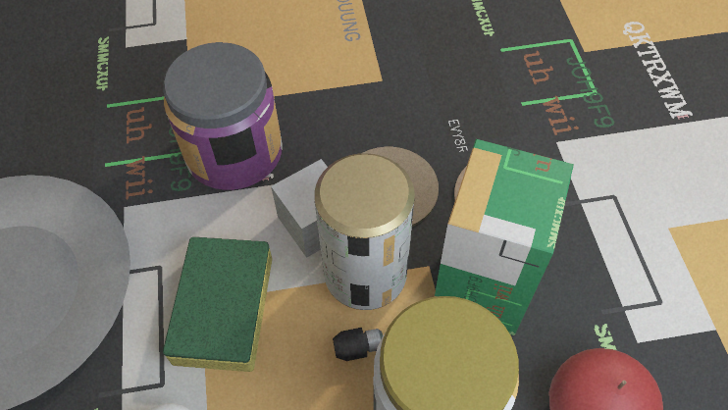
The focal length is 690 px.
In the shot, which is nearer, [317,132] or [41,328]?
[41,328]

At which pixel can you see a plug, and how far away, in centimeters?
(356, 343), 50.2 centimeters

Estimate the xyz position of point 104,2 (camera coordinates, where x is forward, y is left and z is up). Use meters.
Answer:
(0.729, 0.275, 0.215)

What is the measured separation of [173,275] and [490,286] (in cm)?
25.4

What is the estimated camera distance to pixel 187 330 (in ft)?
1.65

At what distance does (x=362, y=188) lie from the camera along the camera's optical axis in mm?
454

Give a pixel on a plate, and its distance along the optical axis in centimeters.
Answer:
[10, 289], 54.7 centimeters

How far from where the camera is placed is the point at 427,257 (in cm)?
56.4

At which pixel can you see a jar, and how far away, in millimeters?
[442, 380], 363 millimeters

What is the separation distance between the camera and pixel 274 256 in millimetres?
565

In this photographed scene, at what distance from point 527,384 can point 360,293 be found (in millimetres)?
138

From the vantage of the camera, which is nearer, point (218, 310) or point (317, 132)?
point (218, 310)

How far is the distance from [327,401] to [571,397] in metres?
0.17

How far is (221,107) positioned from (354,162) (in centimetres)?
12.5

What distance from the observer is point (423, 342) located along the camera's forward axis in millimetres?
374

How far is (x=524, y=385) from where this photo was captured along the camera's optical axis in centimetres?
50.7

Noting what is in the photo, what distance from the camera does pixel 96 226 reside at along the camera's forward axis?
1.864 feet

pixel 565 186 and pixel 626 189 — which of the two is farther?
pixel 626 189

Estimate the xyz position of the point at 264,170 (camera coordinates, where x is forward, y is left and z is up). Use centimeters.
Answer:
(59.2, 8.5, 3.0)

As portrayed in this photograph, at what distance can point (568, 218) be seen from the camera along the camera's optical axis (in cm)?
58.3
